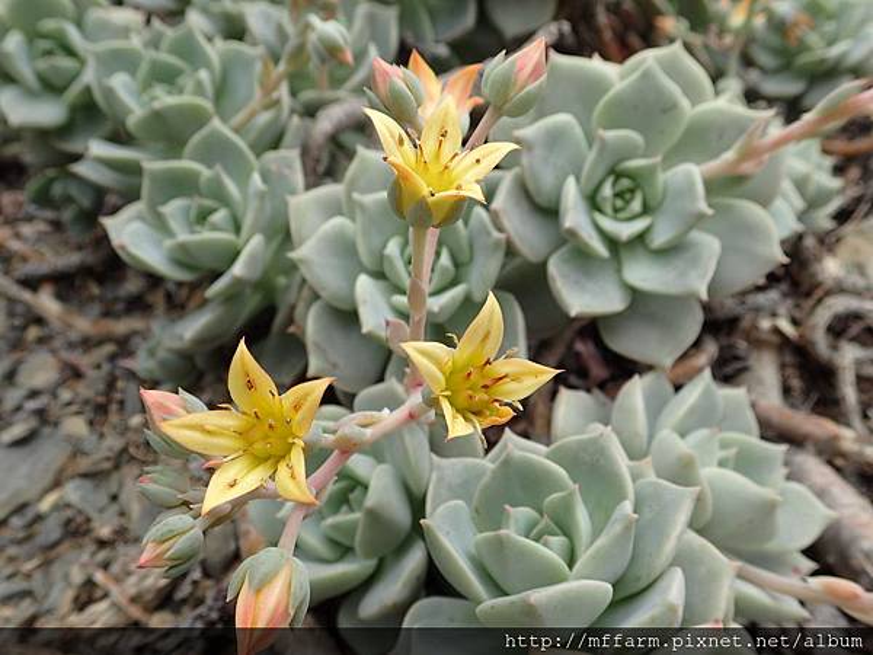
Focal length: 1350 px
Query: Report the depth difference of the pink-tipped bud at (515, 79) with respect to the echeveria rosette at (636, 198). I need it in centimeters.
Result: approximately -4 centimetres
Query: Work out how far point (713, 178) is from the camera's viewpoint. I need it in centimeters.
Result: approximately 21 centimetres
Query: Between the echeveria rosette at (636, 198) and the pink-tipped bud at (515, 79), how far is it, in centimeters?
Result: approximately 5 centimetres
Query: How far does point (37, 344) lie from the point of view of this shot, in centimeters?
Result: approximately 26 centimetres
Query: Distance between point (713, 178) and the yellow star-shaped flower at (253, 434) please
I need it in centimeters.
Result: approximately 9 centimetres
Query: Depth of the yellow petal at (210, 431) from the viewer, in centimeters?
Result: approximately 16 centimetres
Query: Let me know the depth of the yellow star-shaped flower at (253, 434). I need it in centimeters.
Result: approximately 16 centimetres
